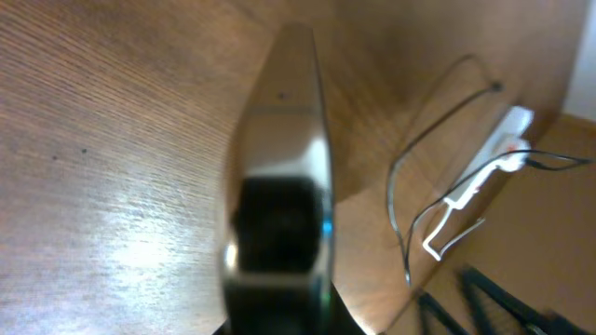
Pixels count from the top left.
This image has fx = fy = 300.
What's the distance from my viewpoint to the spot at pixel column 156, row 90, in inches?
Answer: 6.1
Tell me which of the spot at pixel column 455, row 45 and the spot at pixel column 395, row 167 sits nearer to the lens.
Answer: spot at pixel column 455, row 45
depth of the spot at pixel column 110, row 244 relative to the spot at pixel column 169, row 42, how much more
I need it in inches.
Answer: 1.4
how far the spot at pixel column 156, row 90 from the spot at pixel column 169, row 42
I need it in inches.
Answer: 1.0
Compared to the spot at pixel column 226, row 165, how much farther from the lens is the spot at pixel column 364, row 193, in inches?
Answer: 5.5
